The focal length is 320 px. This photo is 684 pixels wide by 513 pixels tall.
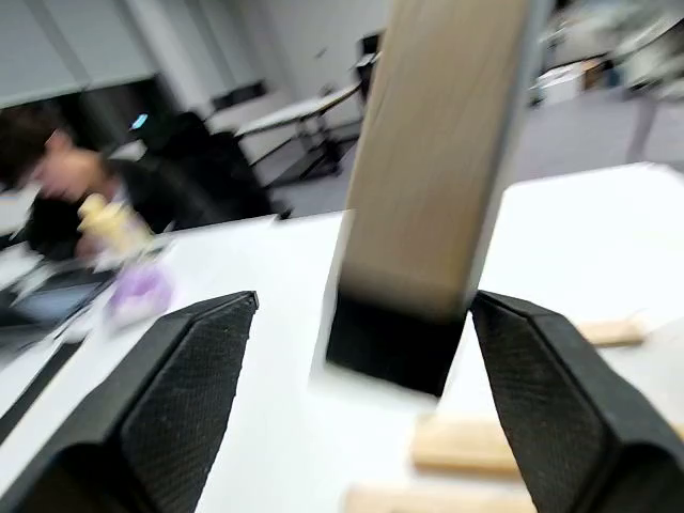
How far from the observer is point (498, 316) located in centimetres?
8.2

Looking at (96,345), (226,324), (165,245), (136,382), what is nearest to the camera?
(136,382)

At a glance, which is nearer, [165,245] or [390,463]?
[390,463]

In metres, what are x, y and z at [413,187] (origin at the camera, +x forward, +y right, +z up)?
(0.088, 0.016, 0.024)

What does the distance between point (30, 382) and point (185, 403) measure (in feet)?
2.18

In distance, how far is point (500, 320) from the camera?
8.0cm

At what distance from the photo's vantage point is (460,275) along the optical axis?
0.09 m

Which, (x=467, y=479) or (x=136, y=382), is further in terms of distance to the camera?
(x=467, y=479)

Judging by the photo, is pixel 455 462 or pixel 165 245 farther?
pixel 165 245

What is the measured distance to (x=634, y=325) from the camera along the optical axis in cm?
28.6

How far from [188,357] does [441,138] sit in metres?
0.08

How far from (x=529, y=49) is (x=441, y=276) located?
0.06 meters

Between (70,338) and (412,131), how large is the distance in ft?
2.44

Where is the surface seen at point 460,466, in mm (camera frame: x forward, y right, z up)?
(226, 75, -131)

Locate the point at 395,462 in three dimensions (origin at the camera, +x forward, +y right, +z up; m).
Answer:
(0.262, 0.035, -0.149)

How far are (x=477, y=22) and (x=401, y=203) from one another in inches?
1.92

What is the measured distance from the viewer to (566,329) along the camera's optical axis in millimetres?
66

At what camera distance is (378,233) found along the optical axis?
91mm

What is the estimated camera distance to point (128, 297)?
550mm

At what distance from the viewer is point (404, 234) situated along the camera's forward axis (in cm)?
8.9

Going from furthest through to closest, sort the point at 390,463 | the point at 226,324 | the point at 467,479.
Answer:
the point at 390,463
the point at 467,479
the point at 226,324

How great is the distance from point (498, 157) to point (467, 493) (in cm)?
21.8

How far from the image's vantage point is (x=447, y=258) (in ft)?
0.28
